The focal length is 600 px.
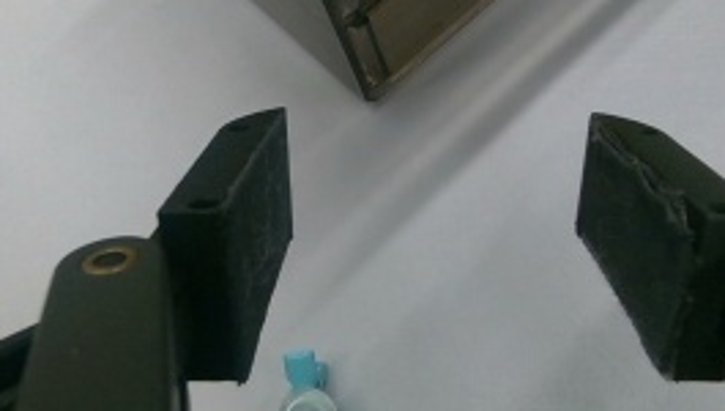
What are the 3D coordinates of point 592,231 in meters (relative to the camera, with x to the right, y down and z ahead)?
(0.042, 0.005, 0.106)

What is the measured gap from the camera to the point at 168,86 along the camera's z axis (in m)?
0.213

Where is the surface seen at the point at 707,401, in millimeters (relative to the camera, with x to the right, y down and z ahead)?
(80, 45, 135)

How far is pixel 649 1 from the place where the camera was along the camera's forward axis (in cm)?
17.9

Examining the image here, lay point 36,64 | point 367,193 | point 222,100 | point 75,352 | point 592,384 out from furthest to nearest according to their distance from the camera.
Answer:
point 36,64
point 222,100
point 367,193
point 592,384
point 75,352

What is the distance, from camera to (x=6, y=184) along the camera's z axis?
0.698ft

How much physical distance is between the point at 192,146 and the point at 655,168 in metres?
0.153

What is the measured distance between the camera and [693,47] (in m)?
0.169

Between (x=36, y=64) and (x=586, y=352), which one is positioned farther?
(x=36, y=64)

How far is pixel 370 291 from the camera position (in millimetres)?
166

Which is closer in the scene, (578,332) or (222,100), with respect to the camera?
(578,332)

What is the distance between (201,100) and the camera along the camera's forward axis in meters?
0.207

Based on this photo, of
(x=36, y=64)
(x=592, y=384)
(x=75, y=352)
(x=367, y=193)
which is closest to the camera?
(x=75, y=352)

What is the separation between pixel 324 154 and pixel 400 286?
4.9 centimetres

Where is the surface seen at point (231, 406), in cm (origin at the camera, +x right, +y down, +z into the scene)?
(-3.5, 5.3, 16.3)

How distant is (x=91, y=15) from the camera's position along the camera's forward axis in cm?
23.8

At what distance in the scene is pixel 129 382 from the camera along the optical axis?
59 mm

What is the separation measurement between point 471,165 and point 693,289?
100 mm

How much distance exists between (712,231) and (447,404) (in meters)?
0.093

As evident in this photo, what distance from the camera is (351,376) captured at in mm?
158

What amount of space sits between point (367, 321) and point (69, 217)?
108mm

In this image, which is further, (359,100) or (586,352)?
(359,100)

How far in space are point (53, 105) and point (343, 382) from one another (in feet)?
0.495
